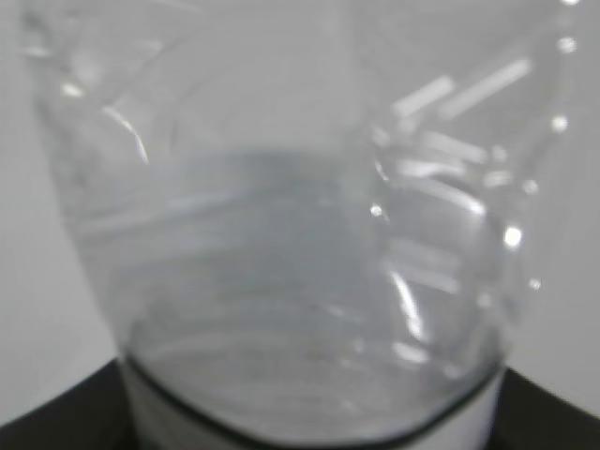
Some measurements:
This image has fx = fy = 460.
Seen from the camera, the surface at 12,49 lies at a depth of 0.29 meters.
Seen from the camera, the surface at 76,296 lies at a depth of 0.32 meters.
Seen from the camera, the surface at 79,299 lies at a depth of 0.32 meters.
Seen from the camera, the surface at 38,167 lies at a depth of 0.30 meters.
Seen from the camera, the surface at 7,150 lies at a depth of 0.28 meters.
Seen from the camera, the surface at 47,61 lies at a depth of 0.30 meters.
